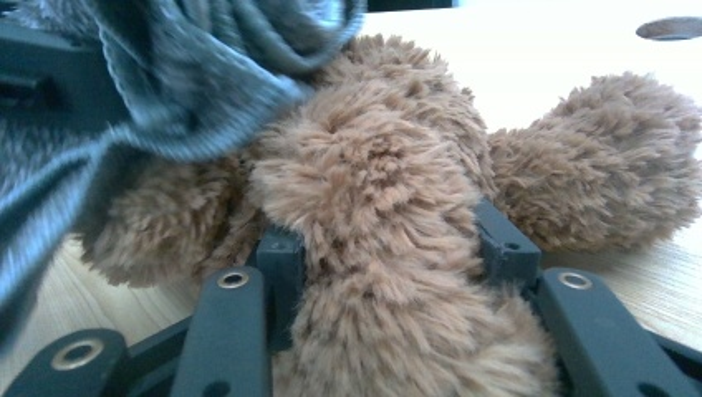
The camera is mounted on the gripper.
Q1. I need to know which of the point at (409, 20) and the point at (272, 128) is farther from the camera.
A1. the point at (409, 20)

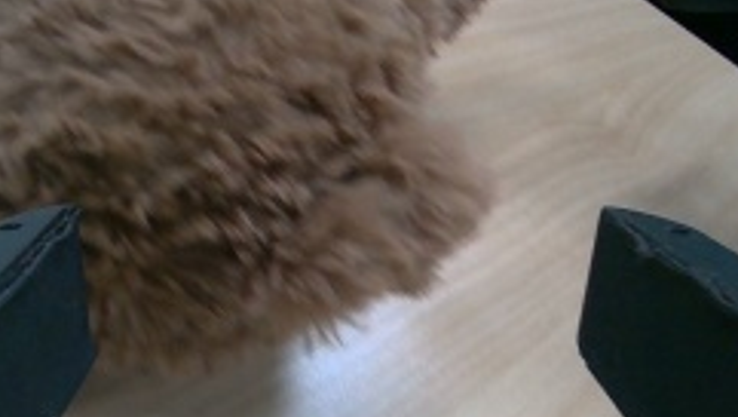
Q2. I need to know which of the point at (341, 341) and the point at (1, 197) is farther from the camera.
A2. the point at (341, 341)

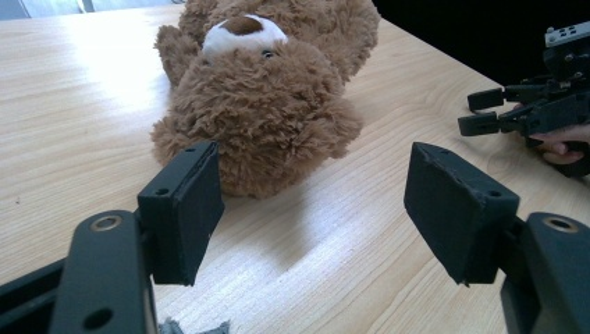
Q3. I need to know which of the point at (274, 43) and the point at (465, 201) is farther from the camera.
A3. the point at (274, 43)

